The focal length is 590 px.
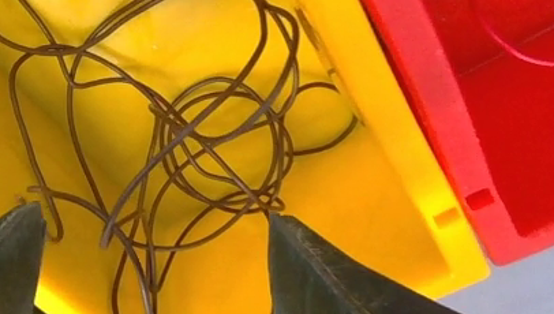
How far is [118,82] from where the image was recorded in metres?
0.207

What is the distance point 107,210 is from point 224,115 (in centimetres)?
5.7

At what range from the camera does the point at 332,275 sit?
0.338ft

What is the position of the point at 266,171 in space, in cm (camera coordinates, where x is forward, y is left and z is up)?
(23.4, 0.5, -0.6)

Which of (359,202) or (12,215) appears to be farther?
(359,202)

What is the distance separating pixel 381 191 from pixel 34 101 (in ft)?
0.413

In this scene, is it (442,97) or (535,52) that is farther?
(535,52)

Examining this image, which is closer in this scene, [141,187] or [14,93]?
[14,93]

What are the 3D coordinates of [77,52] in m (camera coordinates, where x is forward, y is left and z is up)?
(0.196, 0.069, 0.036)

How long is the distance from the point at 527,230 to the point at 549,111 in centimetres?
4.2

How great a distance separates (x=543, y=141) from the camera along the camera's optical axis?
0.202m

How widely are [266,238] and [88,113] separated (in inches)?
3.16

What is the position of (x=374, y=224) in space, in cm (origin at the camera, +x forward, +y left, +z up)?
(20.8, -3.2, -2.3)

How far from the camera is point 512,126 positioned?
0.208 m

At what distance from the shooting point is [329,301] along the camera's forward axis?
9.9 centimetres

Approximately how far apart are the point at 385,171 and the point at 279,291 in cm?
9.2

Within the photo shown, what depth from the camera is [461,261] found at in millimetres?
190

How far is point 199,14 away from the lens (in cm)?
20.0

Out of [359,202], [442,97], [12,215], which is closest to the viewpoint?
[12,215]

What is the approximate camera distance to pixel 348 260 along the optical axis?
0.112m

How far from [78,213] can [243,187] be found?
6.5cm

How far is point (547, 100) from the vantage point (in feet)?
0.687

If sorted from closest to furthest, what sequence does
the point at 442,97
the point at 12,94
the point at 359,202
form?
the point at 442,97 → the point at 12,94 → the point at 359,202
